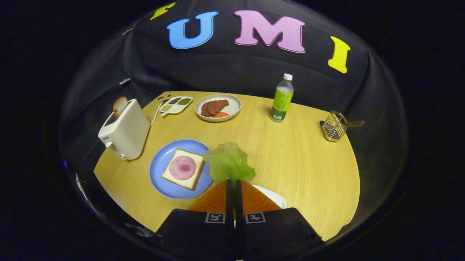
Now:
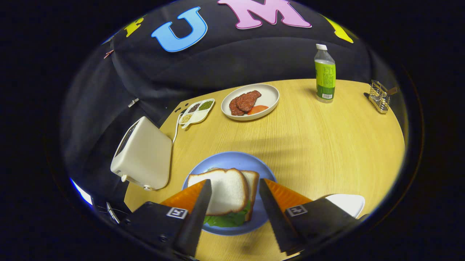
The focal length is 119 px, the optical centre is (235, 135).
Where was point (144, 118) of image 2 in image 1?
[135, 99]
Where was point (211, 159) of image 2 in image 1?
[177, 142]
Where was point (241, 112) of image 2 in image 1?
[208, 114]
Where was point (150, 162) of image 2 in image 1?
[132, 136]
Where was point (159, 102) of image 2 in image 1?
[146, 87]
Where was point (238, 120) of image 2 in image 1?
[204, 119]
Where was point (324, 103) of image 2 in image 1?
[274, 122]
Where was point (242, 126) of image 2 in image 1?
[205, 124]
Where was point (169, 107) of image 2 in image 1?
[153, 93]
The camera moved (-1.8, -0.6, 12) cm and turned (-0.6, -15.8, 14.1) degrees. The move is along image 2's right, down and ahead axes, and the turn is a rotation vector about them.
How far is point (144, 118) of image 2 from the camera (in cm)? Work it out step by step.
Match in image 1: (135, 99)
Lens distortion: too large to triangulate
Estimated depth ≈ 28.4 cm
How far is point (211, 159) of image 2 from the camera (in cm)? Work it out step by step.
Match in image 1: (177, 142)
Lens distortion: too large to triangulate
Estimated depth ≈ 24.5 cm
